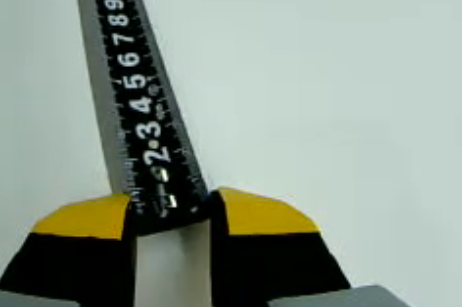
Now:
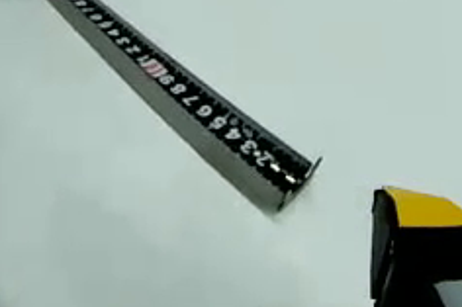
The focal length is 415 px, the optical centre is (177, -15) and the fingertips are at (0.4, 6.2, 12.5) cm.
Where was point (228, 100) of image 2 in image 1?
[162, 60]
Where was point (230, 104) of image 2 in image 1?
[161, 65]
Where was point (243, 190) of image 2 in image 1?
[111, 180]
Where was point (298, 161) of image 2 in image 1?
[193, 183]
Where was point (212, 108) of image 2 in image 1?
[139, 60]
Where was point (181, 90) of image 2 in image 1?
[120, 23]
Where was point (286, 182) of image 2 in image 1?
[160, 207]
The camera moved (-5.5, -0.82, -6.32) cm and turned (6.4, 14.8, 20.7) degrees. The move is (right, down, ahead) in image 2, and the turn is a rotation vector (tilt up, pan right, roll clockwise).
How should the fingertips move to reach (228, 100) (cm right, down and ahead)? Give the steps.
In image 1: (162, 60)
Lens distortion: small
Corrected for the turn = (162, 60) rotated by (-6.4, -14.8, -20.7) degrees = (90, 132)
Shift in x = 90 - 228 = -138 px
Pixels from centre = 90 - 177 = -87 px
Depth = (focal length · move right - pixels from centre · move ahead) / shift = (415 · (-5.5) - (-87) · (-6.32)) / (-138) = (-2282.5 - 549.84) / (-138) = -2832.34 / (-138) = 20.5 cm
Right of the camera ≈ 2.6 cm
Down from the camera ≈ 5.9 cm
From the fingertips = (right, down, depth) - fingertips = (2.6, 5.9, 20.5) - (0.4, 6.2, 12.5) = (2.2, -0.3, 8.0) cm
Between the fingers? no
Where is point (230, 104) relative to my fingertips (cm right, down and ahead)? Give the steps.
In image 1: (161, 65)
Lens distortion: small
Corrected for the turn = (161, 65) rotated by (-6.4, -14.8, -20.7) degrees = (91, 138)
Shift in x = 91 - 230 = -139 px
Pixels from centre = 91 - 177 = -86 px
Depth = (focal length · move right - pixels from centre · move ahead) / shift = (415 · (-5.5) - (-86) · (-6.32)) / (-139) = (-2282.5 - 543.52) / (-139) = -2826.02 / (-139) = 20.3 cm
Right of the camera ≈ 2.7 cm
Down from the camera ≈ 6.0 cm
From the fingertips = (right, down, depth) - fingertips = (2.7, 6.0, 20.3) - (0.4, 6.2, 12.5) = (2.3, -0.2, 7.8) cm
Between the fingers? no
